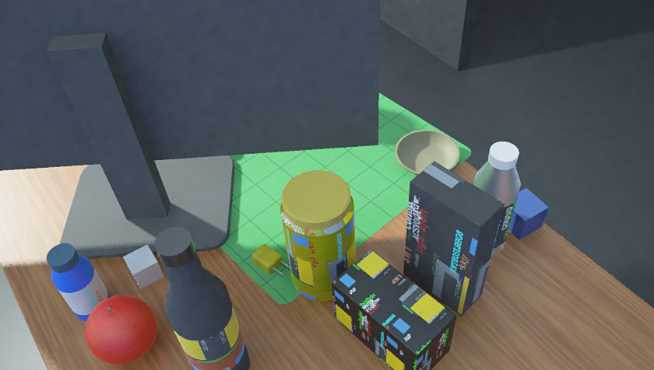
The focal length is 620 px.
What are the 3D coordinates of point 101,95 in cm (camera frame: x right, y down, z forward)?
(-24.1, -9.5, 65.8)

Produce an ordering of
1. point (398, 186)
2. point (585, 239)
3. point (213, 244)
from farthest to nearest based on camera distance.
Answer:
point (585, 239) → point (398, 186) → point (213, 244)

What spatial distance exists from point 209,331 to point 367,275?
182 mm

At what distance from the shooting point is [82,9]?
610 mm

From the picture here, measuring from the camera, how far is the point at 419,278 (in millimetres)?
724

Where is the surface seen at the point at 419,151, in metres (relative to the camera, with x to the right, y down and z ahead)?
(0.132, -0.048, 0.878)

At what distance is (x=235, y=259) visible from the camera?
30.50 inches

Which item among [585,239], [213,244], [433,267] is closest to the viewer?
[433,267]

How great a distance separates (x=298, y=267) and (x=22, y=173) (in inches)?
18.73

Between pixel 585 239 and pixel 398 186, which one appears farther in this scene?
pixel 585 239

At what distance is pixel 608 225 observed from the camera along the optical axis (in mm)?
1777

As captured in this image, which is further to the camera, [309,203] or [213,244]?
[213,244]

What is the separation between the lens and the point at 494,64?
229.5 cm

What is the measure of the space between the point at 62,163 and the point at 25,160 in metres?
0.044

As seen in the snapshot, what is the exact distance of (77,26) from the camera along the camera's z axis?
0.624 m

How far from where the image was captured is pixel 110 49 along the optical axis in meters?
0.640

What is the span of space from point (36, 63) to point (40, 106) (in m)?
0.062

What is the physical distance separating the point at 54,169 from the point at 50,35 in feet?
1.051

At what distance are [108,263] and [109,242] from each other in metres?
0.029

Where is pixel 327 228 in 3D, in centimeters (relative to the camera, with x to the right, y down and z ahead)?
(0.0, 4.4, 62.7)

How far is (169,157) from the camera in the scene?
76.9 cm

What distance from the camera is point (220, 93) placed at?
0.697m
